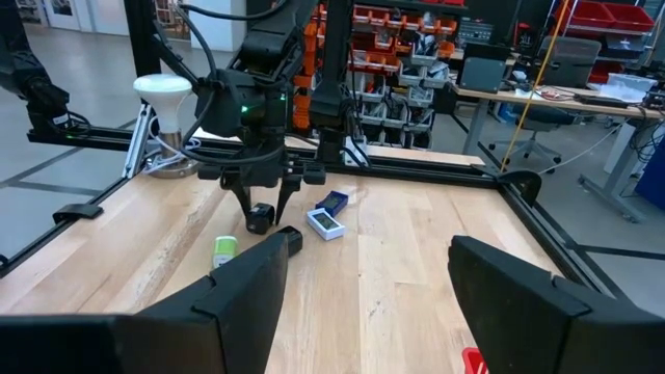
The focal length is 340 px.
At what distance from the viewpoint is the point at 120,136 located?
0.728 metres

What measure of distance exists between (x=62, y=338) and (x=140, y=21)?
2.317ft

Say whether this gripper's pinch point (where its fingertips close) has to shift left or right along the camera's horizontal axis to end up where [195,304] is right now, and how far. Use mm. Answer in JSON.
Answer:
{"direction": "left", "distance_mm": 36}

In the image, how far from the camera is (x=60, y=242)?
1.473 feet

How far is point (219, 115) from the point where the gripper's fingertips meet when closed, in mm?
322

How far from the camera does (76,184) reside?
212.6 cm

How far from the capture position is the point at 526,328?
69 millimetres

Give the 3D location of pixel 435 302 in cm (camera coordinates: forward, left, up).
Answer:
(41.9, -12.7, -14.3)

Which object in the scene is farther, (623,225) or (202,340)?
(623,225)

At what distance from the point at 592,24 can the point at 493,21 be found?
1.035 m

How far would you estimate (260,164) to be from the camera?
417mm

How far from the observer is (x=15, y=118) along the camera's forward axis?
2.922m

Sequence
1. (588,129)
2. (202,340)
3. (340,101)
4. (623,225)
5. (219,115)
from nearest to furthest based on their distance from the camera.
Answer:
(202,340)
(219,115)
(340,101)
(623,225)
(588,129)

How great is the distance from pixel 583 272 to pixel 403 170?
356 millimetres

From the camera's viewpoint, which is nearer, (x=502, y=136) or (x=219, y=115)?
(x=219, y=115)

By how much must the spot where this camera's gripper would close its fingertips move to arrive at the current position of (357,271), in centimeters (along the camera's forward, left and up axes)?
(34.7, -2.2, -9.4)

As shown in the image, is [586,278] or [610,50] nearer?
[586,278]

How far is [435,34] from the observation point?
6.769 ft

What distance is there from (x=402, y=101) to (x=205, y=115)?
203.1 centimetres

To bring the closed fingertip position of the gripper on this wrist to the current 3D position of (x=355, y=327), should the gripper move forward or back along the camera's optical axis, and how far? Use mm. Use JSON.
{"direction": "forward", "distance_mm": 266}

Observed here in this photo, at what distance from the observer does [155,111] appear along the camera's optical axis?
2.090 ft

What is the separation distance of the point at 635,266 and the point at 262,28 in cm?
246.7

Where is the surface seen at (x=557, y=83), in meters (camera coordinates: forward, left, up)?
(2.795, -1.873, 0.883)

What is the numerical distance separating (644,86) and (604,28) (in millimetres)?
1913

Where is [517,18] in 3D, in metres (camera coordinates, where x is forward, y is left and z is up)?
(4.166, -2.298, 2.134)

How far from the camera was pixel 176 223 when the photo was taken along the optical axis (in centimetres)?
51.0

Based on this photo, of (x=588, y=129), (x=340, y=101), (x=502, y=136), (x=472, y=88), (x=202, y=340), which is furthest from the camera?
(x=588, y=129)
